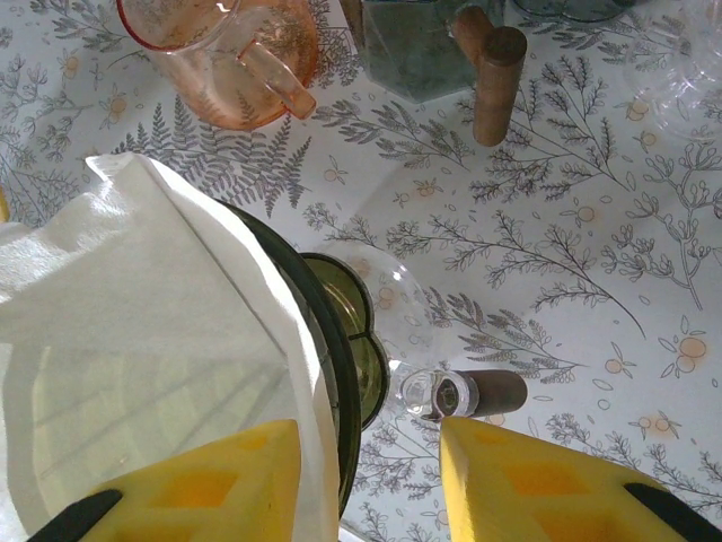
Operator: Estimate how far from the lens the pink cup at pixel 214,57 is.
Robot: approximately 0.230 meters
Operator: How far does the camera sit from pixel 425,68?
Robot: approximately 0.241 meters
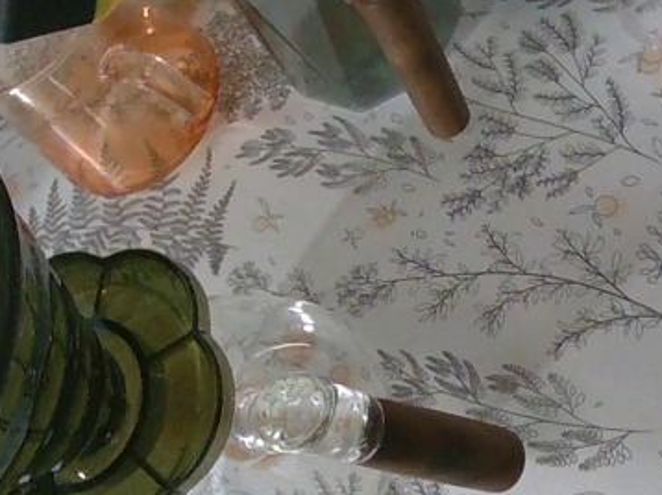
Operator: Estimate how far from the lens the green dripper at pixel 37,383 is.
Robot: approximately 0.143 meters
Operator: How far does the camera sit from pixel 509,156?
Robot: approximately 0.305 meters
